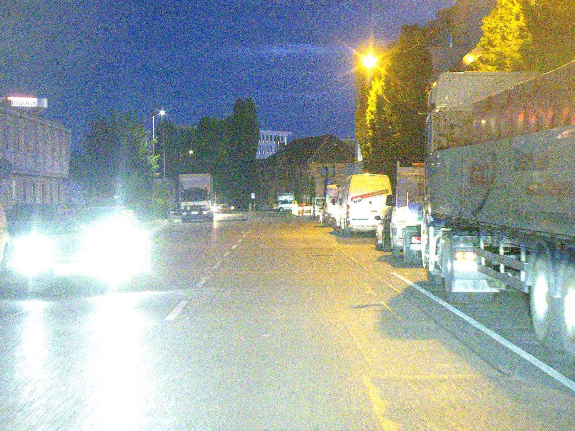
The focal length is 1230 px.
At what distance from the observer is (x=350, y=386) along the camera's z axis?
1000cm

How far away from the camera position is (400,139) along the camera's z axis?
63.9 metres

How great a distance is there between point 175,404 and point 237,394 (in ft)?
2.00

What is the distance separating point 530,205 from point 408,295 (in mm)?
5815

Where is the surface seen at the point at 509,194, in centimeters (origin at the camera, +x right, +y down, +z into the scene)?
(263, -25, 1457)

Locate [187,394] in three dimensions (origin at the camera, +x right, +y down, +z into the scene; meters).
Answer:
(-0.78, 1.38, 9.57)

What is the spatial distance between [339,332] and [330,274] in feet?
33.7

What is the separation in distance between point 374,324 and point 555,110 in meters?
3.44

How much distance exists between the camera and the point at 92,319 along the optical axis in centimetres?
1574

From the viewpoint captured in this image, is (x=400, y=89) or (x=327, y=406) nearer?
(x=327, y=406)

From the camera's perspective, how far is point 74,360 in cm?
1152

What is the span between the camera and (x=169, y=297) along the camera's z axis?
1876 cm

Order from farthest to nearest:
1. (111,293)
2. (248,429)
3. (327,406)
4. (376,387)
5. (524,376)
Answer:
1. (111,293)
2. (524,376)
3. (376,387)
4. (327,406)
5. (248,429)

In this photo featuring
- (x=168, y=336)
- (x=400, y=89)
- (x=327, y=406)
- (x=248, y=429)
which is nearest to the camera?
(x=248, y=429)

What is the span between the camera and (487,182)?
16.1 meters

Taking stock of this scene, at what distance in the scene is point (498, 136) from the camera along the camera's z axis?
16.9 meters

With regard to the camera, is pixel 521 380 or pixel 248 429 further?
pixel 521 380

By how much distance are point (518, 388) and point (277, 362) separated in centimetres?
239

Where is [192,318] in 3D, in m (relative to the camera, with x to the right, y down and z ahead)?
(-1.19, 1.28, 15.44)

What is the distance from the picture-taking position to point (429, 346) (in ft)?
41.8

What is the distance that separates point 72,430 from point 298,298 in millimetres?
10543

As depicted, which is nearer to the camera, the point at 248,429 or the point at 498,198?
the point at 248,429

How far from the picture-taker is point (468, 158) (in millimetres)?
17766
